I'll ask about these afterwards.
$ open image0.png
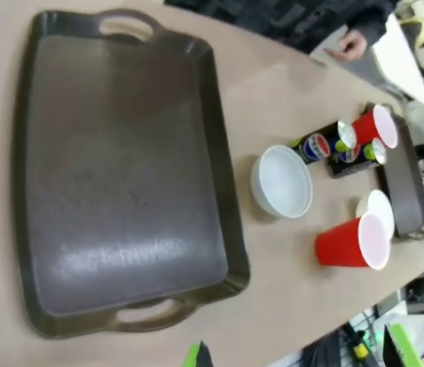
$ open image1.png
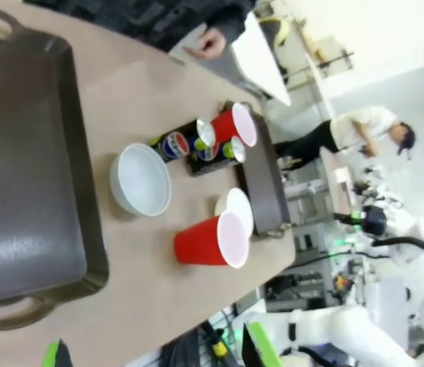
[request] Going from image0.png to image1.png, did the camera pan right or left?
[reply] right
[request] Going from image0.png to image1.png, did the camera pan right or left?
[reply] right
